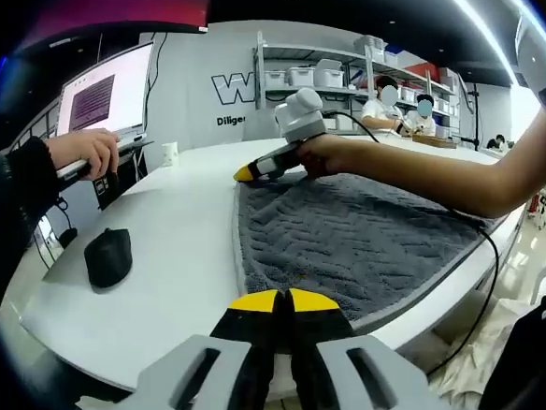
Q1. dist the white table seen at (165, 231) to the grey towel seen at (352, 236), in centimeters? Format: JSON
A1. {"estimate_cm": 22.6}

Q2. How far away from the viewer does the surface at (441, 258) sit, in centimeters? Format: JSON
A2. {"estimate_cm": 12.9}

Q3. Relative to the camera, is the white table seen at (165, 231) nearer than the grey towel seen at (352, 236)? Format: JSON
A3. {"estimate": false}

Q4. Say whether the surface at (196, 207) sits closer to the lens than the surface at (195, 80) does. Format: JSON
A4. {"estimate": true}

Q5. Tell me: the surface at (259, 167) or the surface at (195, 95), which is nearer the camera? Format: JSON
A5. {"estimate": "surface at (259, 167)"}

Q6. Range to the surface at (365, 100), in centimeters? Format: JSON
A6. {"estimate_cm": 273.0}

